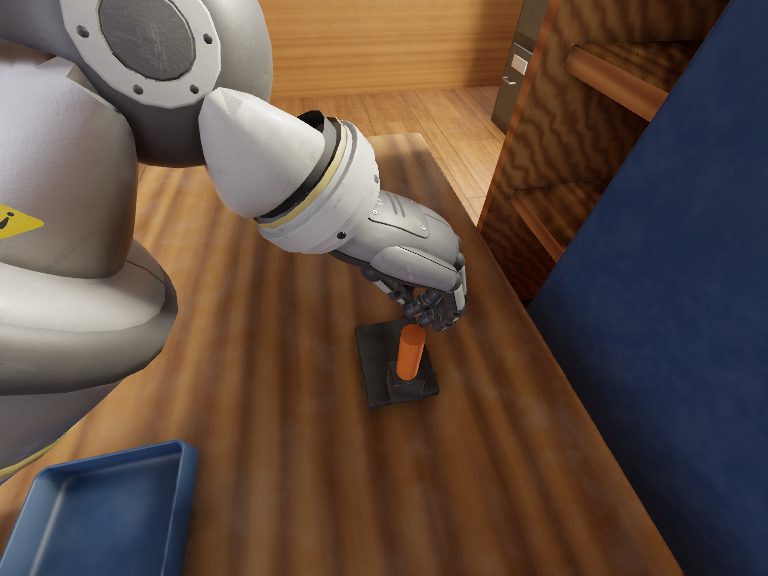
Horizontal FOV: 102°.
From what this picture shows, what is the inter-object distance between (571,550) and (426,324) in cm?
23.8

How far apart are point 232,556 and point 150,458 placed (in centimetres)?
12.1

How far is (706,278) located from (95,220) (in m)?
0.52

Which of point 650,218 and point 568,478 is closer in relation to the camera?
point 568,478

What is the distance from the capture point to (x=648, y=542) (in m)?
0.28

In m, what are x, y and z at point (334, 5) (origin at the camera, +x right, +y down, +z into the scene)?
(-0.380, -2.169, 2.398)

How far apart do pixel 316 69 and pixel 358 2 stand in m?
0.57

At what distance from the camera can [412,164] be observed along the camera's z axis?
656 mm

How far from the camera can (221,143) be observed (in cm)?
9.2

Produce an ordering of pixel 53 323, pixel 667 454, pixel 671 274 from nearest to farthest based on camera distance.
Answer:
pixel 53 323 → pixel 671 274 → pixel 667 454

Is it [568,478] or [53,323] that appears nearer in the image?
[53,323]

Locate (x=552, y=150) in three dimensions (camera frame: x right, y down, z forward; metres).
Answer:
(0.420, -0.343, 0.779)

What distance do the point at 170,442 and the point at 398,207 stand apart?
29.7 cm

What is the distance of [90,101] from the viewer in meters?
0.07

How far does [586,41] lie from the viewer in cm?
60.2

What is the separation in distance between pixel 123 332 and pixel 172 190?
23.72 inches

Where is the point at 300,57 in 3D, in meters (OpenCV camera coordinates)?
(-0.696, -1.921, 2.602)

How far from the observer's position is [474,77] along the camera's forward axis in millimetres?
3009

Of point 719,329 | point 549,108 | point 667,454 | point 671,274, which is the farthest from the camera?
point 549,108

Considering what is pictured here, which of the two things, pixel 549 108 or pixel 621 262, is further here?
pixel 549 108

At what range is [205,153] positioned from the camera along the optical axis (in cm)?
9.7

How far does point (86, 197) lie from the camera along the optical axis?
84mm

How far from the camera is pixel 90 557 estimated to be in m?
0.26
